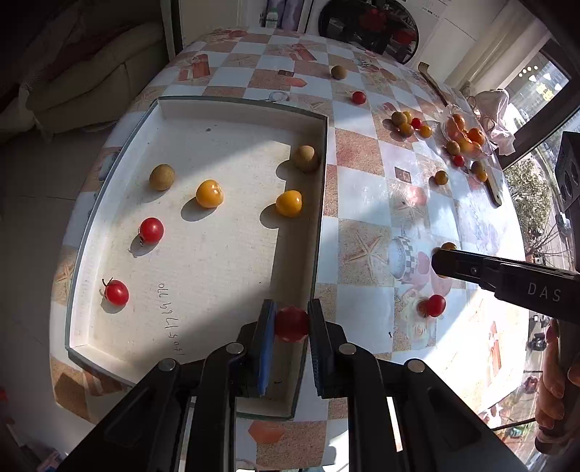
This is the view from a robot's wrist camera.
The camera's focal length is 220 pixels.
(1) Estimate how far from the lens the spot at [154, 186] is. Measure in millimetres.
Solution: 178mm
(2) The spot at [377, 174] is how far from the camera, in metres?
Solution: 0.246m
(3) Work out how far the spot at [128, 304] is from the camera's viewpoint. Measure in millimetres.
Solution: 158mm
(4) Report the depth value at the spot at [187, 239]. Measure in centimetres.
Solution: 18.4cm
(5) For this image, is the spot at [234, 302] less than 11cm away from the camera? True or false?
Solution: false
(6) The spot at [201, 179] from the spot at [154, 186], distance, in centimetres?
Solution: 4.9cm
